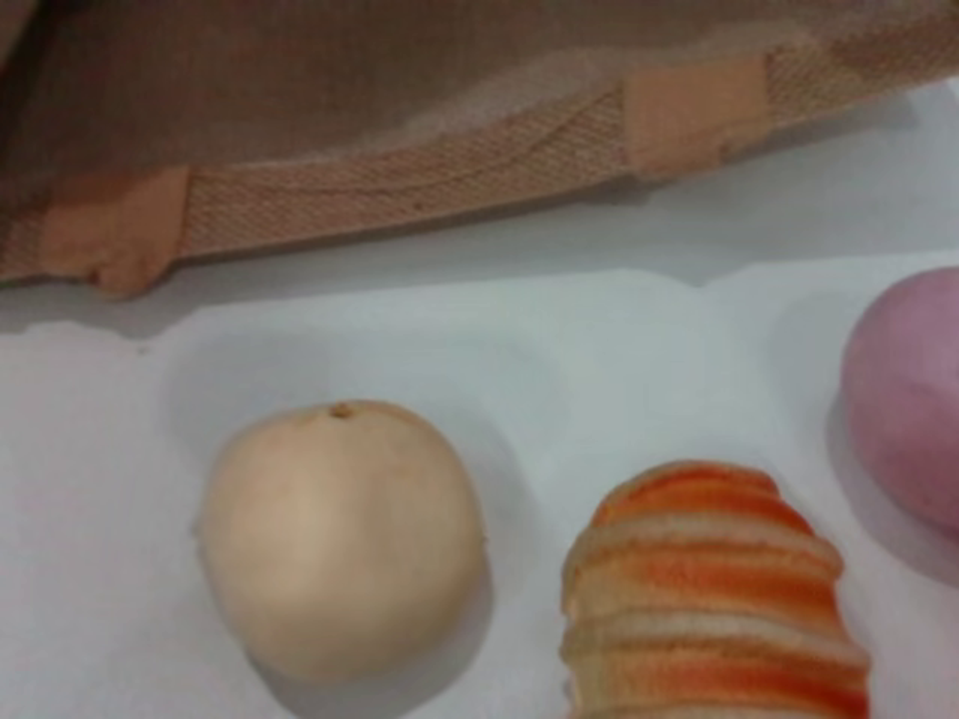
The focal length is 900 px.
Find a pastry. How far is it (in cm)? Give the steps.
Location: (340, 538)
Edges: (210, 583), (475, 494)
Size in pixels = sqrt((475 - 210)^2 + (583 - 494)^2) = 280 px
Physical size ≈ 6.1 cm
Depth = focal length * physical size / size in pixels = 900 * 6.1 / 280 = 19.6 cm
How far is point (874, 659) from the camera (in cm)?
22.2
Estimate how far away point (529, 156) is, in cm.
26.4
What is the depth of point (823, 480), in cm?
24.3
